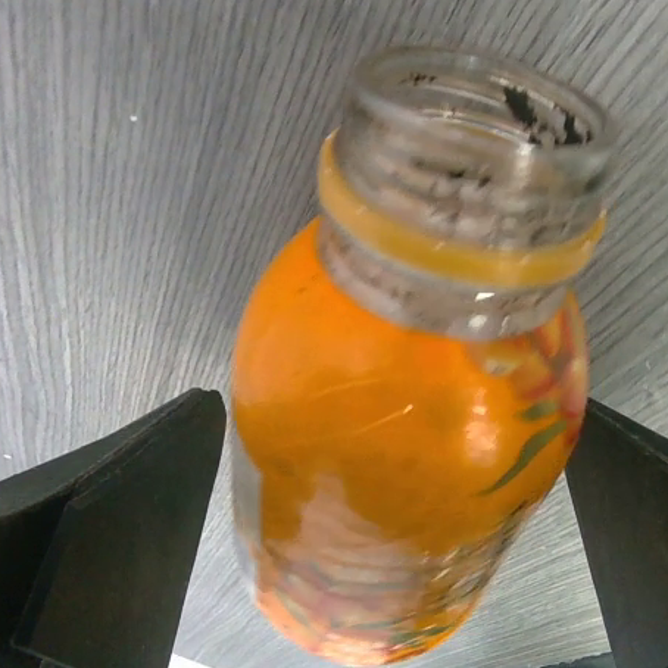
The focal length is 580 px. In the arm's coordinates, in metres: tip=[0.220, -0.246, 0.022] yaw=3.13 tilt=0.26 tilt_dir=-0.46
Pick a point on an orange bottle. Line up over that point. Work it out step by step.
Orange bottle: at (402, 400)
Spot straight below the gripper: (390, 400)
Offset right in the image ≈ 0.011 m
Offset up in the image ≈ 0.048 m
Image right, in the arm's axes = (cos(yaw), sin(yaw)) = (cos(3.13), sin(3.13)) = (-1.000, 0.012)
Image up, in the arm's axes = (-sin(yaw), cos(yaw)) = (-0.012, -1.000)
Move = offset right * image right + offset up * image up = 0.011 * (-1.000, 0.012) + 0.048 * (-0.012, -1.000) = (-0.012, -0.048) m
Target = tip + move = (0.220, -0.246) + (-0.012, -0.048) = (0.208, -0.294) m
Length of the move = sqrt((-0.012)^2 + (-0.048)^2) = 0.049 m
Lined up before the move (within 0.02 m)? 0.049 >= 0.02, so no
